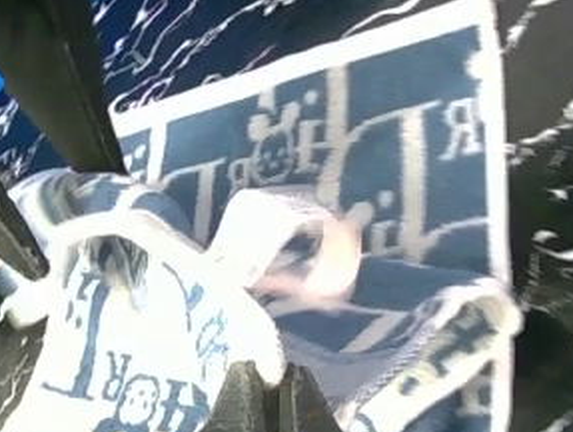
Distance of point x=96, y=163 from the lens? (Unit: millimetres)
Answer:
About 259 mm.
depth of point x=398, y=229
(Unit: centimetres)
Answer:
The depth is 31.0 cm.
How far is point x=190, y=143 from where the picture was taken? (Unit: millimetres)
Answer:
About 402 mm from the camera.
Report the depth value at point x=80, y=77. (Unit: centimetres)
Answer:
Somewhere near 24.4 cm.
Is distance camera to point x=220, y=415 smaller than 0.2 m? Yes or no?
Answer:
Yes.
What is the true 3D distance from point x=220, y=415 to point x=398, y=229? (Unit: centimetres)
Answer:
Around 20.6 cm, point to point.
